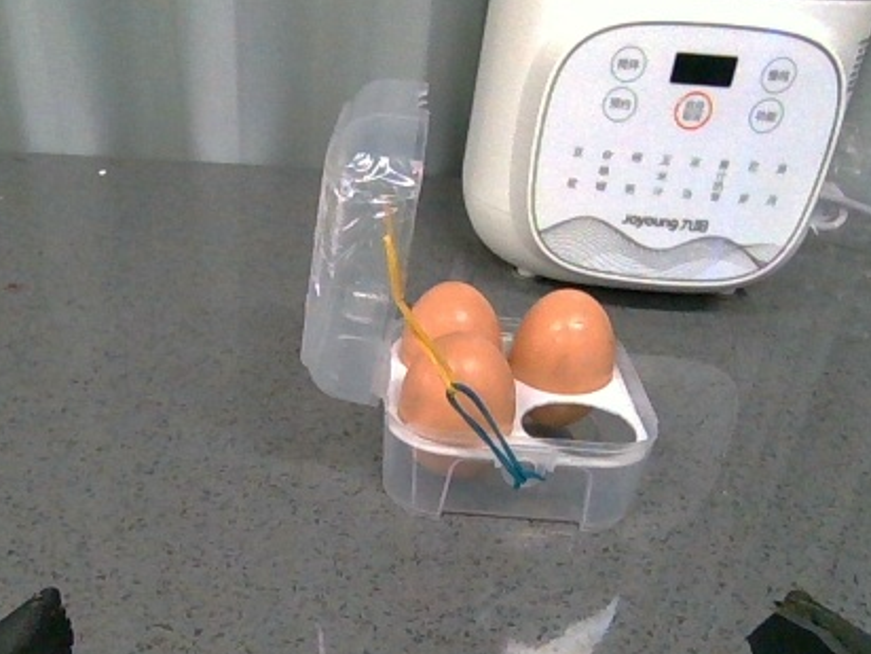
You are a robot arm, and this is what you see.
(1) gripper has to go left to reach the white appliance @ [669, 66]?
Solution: no
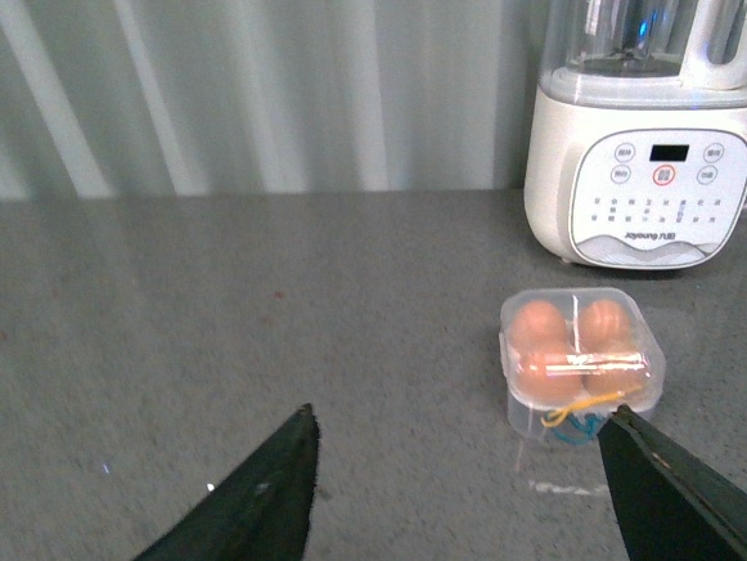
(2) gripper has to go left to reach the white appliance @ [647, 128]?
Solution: no
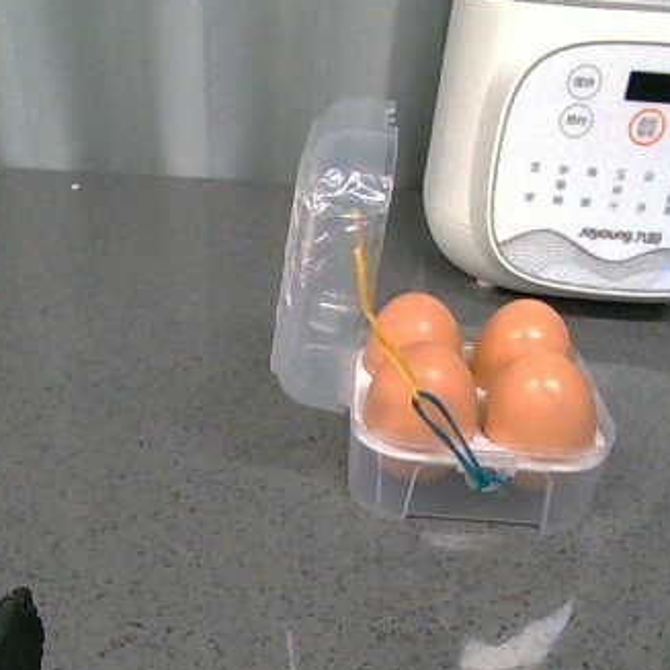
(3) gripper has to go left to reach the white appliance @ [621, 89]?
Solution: no
